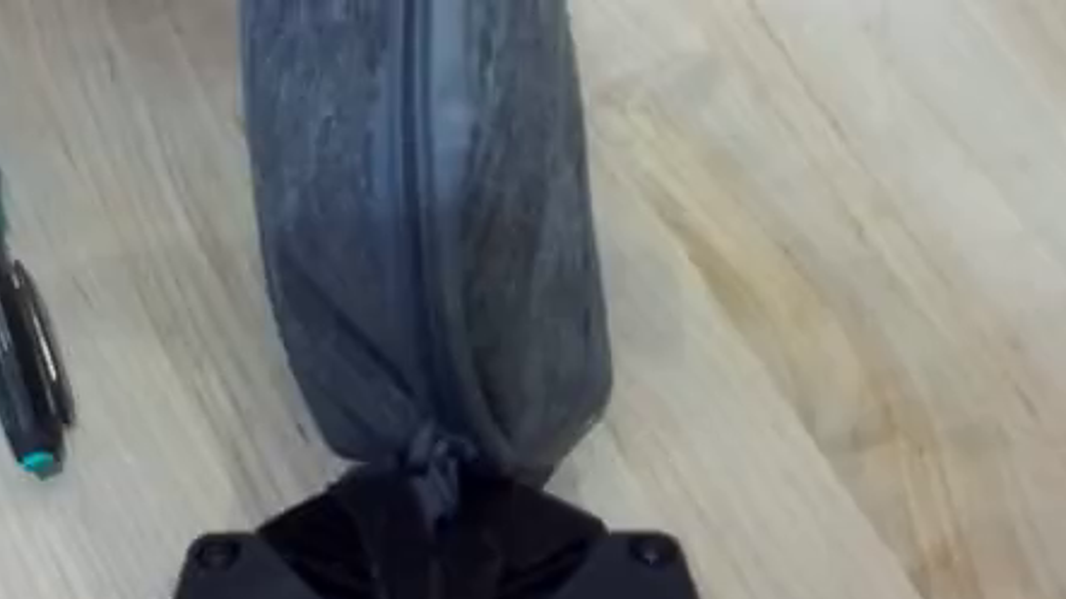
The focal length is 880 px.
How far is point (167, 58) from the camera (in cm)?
25.6
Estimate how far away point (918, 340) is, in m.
0.237
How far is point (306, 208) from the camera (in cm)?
18.7
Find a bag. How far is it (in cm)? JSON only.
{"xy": [410, 95], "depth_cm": 14.9}
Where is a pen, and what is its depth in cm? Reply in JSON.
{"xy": [25, 376], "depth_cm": 21.8}
